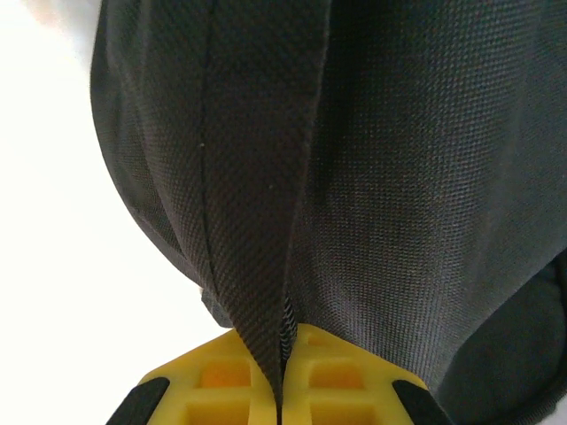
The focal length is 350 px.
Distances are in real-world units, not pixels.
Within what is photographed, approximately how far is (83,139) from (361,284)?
14.0 cm

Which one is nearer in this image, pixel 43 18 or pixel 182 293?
pixel 43 18

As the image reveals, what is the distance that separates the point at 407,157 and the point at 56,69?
14.9 cm

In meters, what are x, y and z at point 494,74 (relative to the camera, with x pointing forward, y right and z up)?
(0.067, 0.042, 0.027)

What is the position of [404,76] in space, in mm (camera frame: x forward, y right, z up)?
(68, 25, 27)

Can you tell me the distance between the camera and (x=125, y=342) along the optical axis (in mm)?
205

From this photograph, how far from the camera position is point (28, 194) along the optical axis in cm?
15.7

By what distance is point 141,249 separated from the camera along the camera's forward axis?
0.190 metres

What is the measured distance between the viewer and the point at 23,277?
0.169 m

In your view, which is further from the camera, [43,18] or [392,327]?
[43,18]

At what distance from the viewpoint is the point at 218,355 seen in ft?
0.238

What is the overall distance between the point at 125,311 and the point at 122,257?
0.035m

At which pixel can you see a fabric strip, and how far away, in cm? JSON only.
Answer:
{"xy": [258, 222], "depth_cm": 5.8}

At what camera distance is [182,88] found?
0.056 m

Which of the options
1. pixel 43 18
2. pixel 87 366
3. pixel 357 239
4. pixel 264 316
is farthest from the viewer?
pixel 87 366

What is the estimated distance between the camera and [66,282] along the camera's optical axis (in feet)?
0.585

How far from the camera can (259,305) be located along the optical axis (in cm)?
6.2
